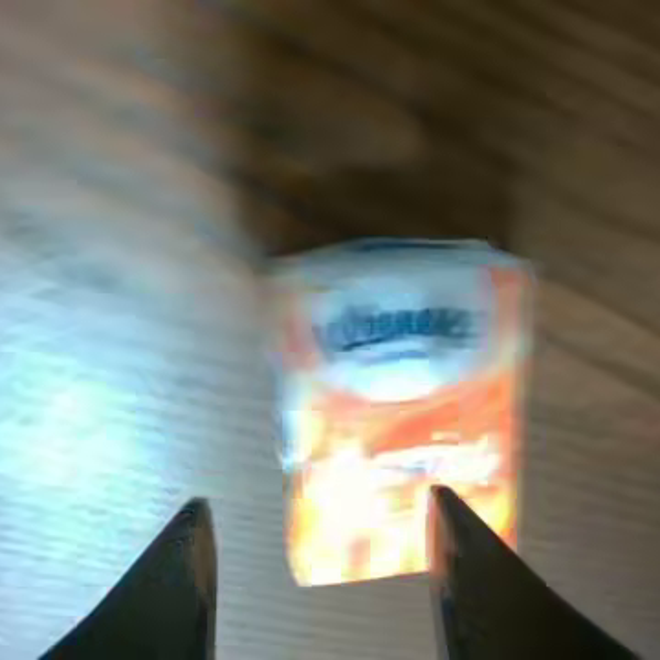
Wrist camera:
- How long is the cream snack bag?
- Approximately 7.2 cm
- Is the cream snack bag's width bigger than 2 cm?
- Yes
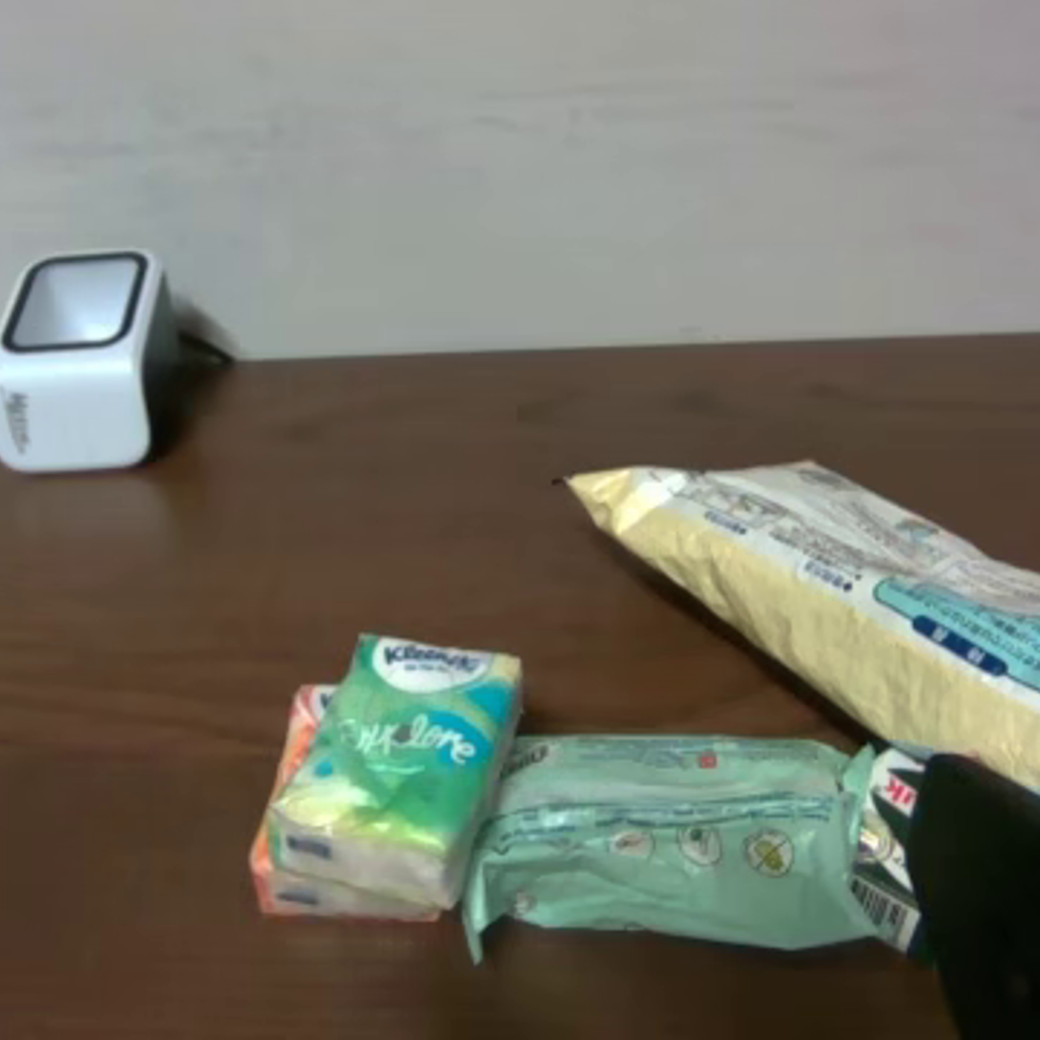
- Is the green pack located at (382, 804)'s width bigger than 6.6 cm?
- No
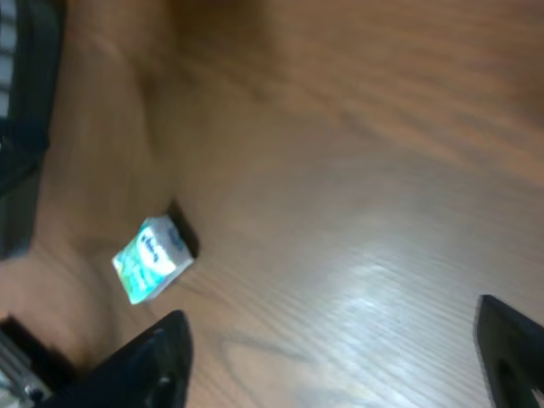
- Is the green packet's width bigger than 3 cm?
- Yes
